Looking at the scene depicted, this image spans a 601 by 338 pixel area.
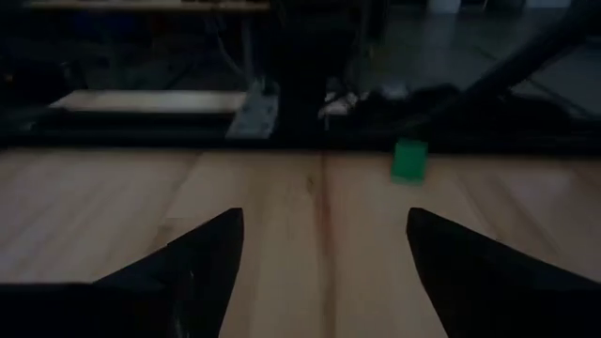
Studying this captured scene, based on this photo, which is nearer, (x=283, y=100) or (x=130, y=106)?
(x=283, y=100)

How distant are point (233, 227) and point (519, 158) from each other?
36.6 centimetres

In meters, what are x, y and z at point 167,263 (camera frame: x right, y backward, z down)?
(-0.029, -0.065, 0.020)

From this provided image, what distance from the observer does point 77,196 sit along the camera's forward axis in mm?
295

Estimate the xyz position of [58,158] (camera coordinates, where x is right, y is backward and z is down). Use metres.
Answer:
(-0.288, -0.355, -0.016)

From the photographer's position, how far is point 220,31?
272.8 cm

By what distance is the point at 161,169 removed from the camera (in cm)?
33.3

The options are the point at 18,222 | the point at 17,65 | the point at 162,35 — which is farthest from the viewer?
the point at 162,35

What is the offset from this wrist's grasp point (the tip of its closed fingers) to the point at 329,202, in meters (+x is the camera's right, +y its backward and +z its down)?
(0.015, -0.174, 0.009)

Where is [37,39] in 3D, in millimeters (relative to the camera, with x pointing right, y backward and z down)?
(-2184, -2477, -1085)

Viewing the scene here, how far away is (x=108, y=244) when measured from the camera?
9.65 inches

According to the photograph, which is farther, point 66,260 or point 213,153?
point 213,153

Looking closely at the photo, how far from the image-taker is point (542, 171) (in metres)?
0.319

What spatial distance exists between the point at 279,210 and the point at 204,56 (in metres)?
3.329

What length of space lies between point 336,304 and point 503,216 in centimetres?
17.4

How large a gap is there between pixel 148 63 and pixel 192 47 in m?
0.524

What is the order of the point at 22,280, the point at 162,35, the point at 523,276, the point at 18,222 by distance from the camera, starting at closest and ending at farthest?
the point at 523,276
the point at 22,280
the point at 18,222
the point at 162,35

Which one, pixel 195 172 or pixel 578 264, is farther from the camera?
pixel 195 172

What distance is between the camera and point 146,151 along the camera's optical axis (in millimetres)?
363

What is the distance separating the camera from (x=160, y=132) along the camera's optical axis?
0.370m

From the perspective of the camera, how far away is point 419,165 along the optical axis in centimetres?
30.5

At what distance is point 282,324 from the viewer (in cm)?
19.0

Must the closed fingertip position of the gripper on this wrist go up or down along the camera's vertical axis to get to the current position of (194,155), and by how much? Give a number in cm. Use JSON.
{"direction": "up", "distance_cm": 3.8}

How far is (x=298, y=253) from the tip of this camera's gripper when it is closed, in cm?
13.4

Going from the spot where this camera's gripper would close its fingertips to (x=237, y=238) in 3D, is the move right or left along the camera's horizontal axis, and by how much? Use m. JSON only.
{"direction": "left", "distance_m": 0.031}

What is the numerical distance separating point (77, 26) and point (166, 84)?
2.802 ft

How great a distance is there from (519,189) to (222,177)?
0.976ft
